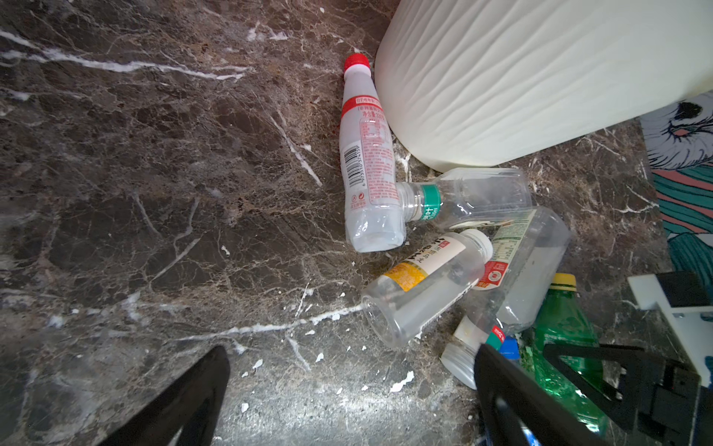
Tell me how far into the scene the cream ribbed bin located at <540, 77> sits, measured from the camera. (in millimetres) 173 millimetres or so.
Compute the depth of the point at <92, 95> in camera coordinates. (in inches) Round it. Roughly 8 inches from the viewpoint.
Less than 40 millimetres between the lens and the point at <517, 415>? No.
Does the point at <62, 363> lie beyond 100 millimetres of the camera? Yes.
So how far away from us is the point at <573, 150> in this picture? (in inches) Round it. Its depth is about 18 inches.
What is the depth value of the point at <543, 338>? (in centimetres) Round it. That's 27 centimetres.
